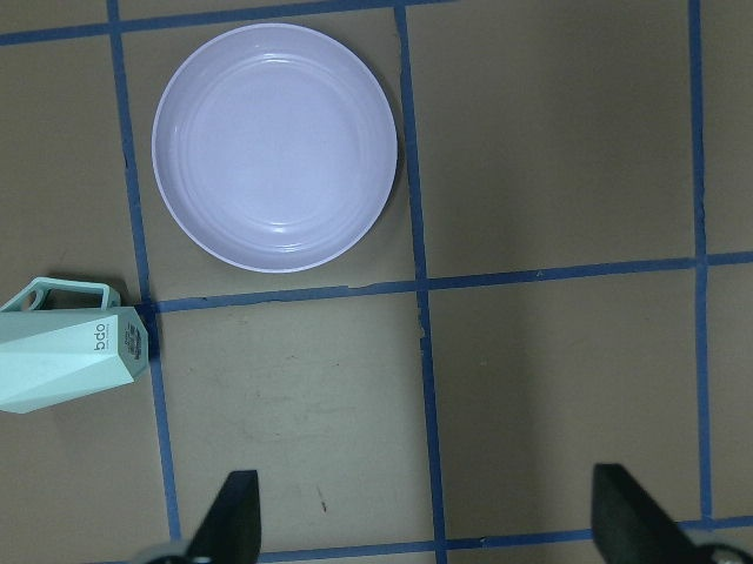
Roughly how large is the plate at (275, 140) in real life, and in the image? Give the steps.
Real size ≈ 19.8 cm
Edge pixels: (274, 24), (274, 272)
Apparent size = 272 − 24 = 248 px
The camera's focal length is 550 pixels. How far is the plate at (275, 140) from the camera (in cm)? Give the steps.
Depth = focal length × real size / apparent size = 550 × 19.8 / 248 = 43.9 cm
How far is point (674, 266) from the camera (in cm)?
47.0
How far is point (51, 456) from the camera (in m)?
0.499
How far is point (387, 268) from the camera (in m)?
0.476
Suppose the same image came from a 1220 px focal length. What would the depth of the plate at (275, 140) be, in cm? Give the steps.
Depth = focal length × real size / apparent size = 1220 × 19.8 / 248 = 97.4 cm
